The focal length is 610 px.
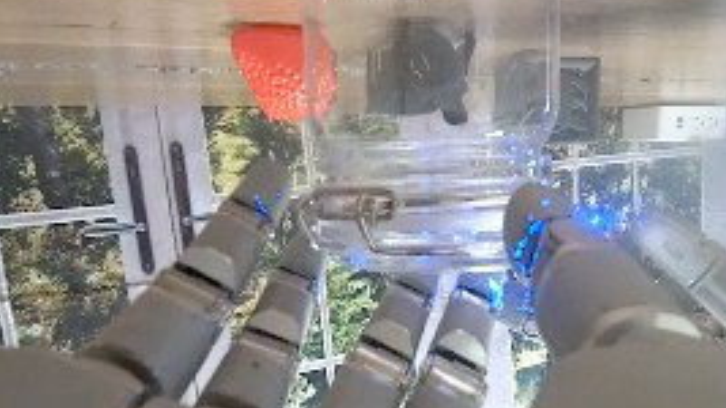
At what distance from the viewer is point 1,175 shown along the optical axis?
0.62 metres

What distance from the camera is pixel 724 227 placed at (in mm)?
1008

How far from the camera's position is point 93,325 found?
0.65 metres

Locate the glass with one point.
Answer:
[428, 47]

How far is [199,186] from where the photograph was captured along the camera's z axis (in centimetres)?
68.4

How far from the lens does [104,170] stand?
2.141 feet

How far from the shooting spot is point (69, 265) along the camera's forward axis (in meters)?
0.64
